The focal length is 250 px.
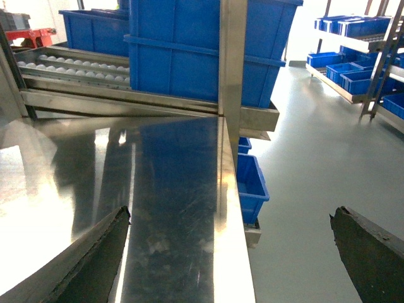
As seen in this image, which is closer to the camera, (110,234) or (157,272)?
(110,234)

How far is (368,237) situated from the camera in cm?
8.0

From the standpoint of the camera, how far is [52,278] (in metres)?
0.06

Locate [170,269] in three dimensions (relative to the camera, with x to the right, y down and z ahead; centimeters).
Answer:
(-4.4, 13.9, 30.7)

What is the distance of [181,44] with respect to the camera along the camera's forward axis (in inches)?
28.49

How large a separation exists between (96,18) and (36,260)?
112.1cm

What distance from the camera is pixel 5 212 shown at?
391 millimetres

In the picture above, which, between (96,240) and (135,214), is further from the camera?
(135,214)

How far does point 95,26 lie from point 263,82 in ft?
2.76

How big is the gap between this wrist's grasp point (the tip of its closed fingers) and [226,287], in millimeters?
226

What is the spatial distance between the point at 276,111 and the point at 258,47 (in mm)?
199

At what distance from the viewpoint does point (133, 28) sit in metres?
0.71

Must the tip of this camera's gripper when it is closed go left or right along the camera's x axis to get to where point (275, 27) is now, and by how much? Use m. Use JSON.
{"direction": "right", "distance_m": 0.184}

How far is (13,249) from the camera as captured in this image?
332 mm

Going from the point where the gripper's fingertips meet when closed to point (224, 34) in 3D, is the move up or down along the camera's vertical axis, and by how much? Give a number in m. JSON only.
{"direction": "up", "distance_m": 0.331}

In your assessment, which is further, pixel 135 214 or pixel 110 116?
pixel 110 116

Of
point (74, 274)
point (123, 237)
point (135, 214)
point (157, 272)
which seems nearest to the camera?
point (74, 274)

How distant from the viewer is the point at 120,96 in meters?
0.76

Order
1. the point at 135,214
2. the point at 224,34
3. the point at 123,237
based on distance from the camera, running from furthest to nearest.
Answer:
the point at 224,34 > the point at 135,214 > the point at 123,237

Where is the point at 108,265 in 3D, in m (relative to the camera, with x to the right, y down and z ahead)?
(-0.032, 0.036, 0.083)

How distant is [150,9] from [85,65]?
0.51m

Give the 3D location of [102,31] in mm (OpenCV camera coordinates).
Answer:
(-473, -570, 1138)

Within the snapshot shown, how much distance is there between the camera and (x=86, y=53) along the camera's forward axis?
3.714ft

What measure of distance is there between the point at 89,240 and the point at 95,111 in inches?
29.57

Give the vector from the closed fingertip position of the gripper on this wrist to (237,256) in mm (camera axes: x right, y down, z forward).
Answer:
(32, 107, 223)

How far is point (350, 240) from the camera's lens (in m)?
0.09

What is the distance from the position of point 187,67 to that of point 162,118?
0.18 metres
